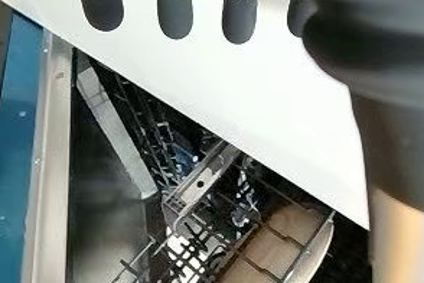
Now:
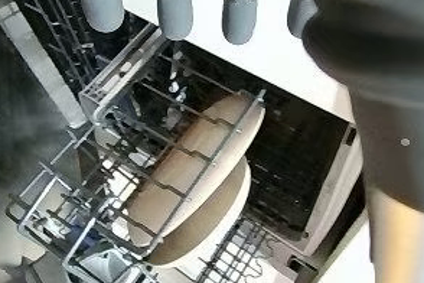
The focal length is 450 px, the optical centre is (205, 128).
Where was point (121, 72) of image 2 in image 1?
[199, 182]
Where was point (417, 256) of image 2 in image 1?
on the gripper
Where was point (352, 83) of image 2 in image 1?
on the gripper
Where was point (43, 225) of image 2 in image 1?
out of view
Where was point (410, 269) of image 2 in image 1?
on the gripper
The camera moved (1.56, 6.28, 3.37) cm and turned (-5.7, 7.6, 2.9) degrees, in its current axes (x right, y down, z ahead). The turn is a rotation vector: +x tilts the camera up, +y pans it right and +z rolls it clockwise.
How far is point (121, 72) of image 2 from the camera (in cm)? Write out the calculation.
Match in image 1: (199, 182)
Lens distortion: small
Without the rotation = (199, 182) rotated by (5.7, -7.6, -2.9) degrees = (141, 139)
Disparity in y = 139 - 72 = 67 px
Pixels from centre = 139 - 128 = 11 px
Depth = (focal length * move down - pixels from centre * move ahead) / disparity = (450 * 6.28 - 11 * 3.37) / 67 = (2826 - 37.07) / 67 = 2788.93 / 67 = 41.6 cm
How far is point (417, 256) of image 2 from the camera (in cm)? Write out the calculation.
Match in image 1: it moves with the camera, so can't triangulate
Depth: about 7.4 cm
